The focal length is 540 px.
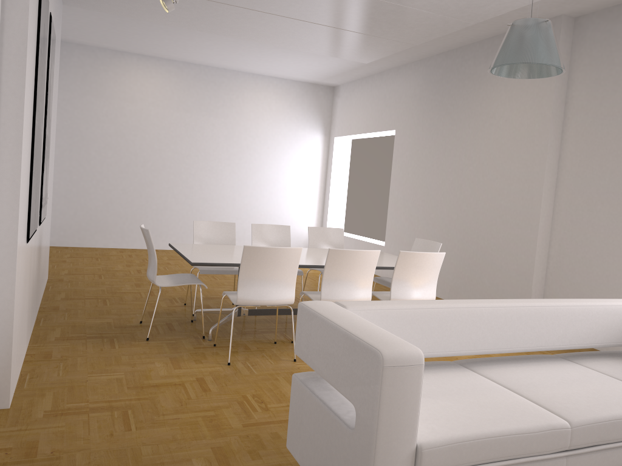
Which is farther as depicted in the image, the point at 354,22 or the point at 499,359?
the point at 354,22

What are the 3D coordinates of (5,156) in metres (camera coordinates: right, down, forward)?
(-1.67, -0.36, 2.94)

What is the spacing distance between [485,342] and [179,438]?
1.70 metres

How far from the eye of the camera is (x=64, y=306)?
17.7 ft

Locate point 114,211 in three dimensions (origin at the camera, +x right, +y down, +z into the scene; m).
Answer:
(-3.53, -0.18, 9.69)

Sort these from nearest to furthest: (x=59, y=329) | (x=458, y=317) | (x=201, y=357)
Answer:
(x=458, y=317) → (x=201, y=357) → (x=59, y=329)

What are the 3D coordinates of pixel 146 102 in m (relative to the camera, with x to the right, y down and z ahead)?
(-2.98, -2.16, 9.73)

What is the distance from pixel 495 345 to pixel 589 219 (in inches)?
136

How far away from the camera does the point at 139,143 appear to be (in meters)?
9.75

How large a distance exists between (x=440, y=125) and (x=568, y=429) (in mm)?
6035

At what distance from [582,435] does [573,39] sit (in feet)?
16.4

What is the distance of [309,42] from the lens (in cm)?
722

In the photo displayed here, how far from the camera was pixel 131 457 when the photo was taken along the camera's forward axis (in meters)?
2.65

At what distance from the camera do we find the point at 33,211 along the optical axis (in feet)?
12.1

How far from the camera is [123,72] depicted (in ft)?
31.3

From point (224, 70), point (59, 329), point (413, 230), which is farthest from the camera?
point (224, 70)

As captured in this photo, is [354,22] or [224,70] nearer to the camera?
[354,22]

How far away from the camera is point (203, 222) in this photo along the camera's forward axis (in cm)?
594

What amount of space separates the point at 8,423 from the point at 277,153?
833 cm

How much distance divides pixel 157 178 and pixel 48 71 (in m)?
5.37

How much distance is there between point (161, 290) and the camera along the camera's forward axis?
650 cm

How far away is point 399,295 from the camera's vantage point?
15.3 ft

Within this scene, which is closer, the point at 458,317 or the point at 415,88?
the point at 458,317
